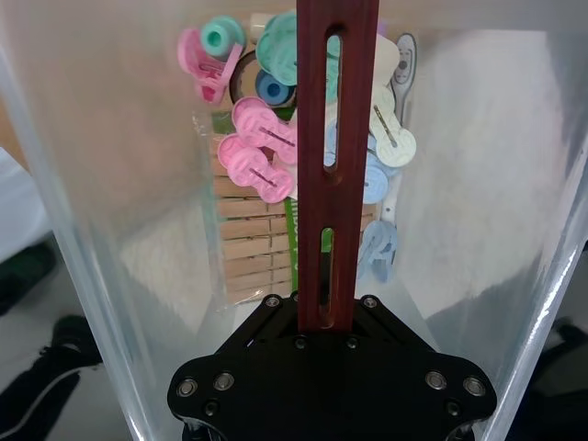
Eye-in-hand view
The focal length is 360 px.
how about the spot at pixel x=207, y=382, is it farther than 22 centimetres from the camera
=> no
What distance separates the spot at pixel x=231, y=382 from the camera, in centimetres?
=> 11.0 centimetres
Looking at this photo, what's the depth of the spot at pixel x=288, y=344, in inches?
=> 4.8 inches
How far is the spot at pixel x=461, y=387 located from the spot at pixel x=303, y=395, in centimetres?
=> 4.8 centimetres
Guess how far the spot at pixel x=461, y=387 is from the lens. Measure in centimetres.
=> 10.7 centimetres
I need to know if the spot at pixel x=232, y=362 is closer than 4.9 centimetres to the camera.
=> no
